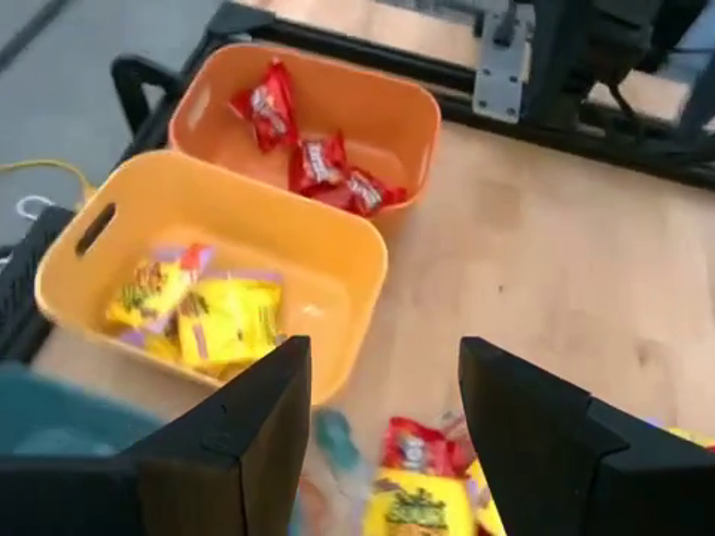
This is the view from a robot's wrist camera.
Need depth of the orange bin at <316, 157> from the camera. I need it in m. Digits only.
0.447
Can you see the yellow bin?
Yes
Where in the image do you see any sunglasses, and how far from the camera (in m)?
Not in frame
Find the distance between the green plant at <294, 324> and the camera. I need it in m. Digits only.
Not in the image
